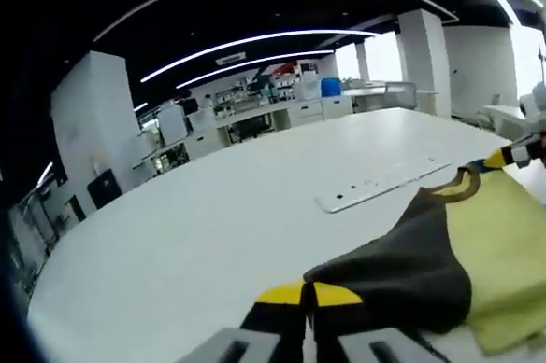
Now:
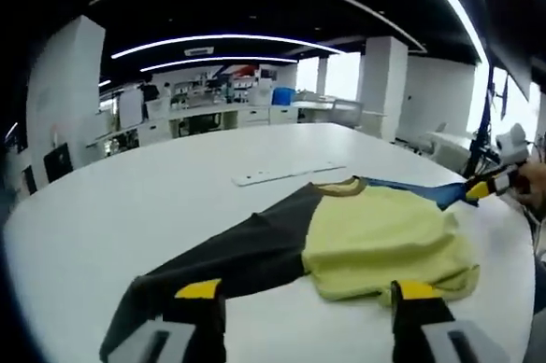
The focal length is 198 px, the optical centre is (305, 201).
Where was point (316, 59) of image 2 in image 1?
[352, 45]
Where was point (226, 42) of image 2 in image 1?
[256, 45]
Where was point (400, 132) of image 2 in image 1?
[454, 109]
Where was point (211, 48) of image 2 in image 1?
[243, 54]
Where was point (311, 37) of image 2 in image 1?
[341, 24]
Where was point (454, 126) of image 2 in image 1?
[506, 96]
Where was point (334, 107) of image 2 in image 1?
[386, 91]
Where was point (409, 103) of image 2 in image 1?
[455, 76]
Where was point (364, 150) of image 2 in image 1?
[452, 138]
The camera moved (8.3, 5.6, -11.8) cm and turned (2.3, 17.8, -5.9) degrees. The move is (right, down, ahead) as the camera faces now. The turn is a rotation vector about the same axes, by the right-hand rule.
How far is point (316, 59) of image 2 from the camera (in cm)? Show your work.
Match in image 1: (352, 45)
Lens distortion: too large to triangulate
Depth by eye ≈ 565.8 cm
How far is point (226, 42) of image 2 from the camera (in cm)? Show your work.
Match in image 1: (256, 45)
Lens distortion: too large to triangulate
Depth by eye ≈ 403.6 cm
